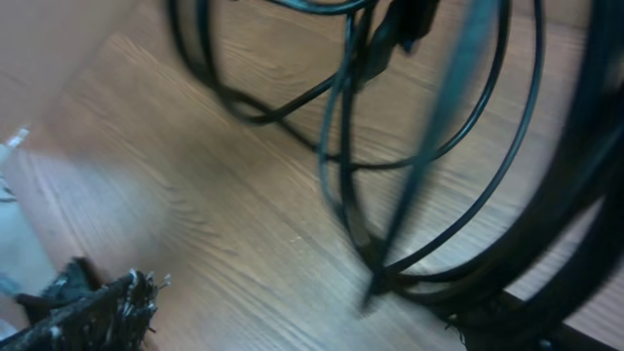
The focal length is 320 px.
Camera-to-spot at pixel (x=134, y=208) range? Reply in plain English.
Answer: Roughly 57.0 cm.
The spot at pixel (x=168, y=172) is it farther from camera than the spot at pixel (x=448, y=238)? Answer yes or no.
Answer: Yes
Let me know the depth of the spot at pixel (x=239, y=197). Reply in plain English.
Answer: Its depth is about 50.8 cm.
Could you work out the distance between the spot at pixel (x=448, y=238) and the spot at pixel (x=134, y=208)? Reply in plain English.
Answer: ~52.4 cm
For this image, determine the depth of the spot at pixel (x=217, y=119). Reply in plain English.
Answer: 57.5 cm from the camera.
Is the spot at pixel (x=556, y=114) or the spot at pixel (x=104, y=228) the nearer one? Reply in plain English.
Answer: the spot at pixel (x=556, y=114)
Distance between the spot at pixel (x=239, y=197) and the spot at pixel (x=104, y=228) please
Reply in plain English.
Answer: 28.1 cm
